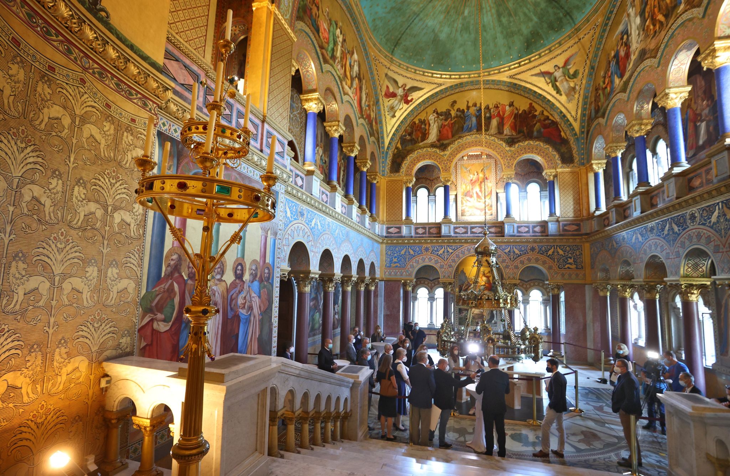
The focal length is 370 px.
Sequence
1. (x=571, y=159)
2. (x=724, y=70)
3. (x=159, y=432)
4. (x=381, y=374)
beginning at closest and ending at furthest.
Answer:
(x=159, y=432), (x=381, y=374), (x=724, y=70), (x=571, y=159)

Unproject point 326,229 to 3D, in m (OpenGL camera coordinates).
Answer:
(-1.14, 0.25, -10.81)

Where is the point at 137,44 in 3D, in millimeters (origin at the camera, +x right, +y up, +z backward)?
(-2576, 2192, -4152)

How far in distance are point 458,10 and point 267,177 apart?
15.7m

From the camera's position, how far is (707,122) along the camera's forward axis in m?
9.27

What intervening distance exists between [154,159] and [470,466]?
543cm

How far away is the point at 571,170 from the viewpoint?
54.1 feet

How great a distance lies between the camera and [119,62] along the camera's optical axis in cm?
383

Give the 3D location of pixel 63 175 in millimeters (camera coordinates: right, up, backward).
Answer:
(-2640, 549, -3213)

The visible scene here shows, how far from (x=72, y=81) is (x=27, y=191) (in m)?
1.13

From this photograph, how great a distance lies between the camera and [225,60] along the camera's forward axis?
8.34 ft

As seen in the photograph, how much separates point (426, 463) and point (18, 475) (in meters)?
3.90

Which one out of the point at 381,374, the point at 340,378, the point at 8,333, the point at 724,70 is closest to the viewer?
the point at 8,333

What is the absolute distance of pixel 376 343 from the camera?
1248 centimetres

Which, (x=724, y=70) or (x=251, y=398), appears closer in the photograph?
(x=251, y=398)

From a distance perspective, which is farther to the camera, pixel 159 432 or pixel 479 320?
pixel 479 320

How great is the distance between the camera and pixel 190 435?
2.10 m

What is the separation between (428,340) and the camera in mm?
18266

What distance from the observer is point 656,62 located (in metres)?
10.4

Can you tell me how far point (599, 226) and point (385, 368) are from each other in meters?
12.5

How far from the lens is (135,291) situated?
4.05 m

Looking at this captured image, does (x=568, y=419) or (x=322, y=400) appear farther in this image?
(x=568, y=419)

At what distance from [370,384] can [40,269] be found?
7884 millimetres
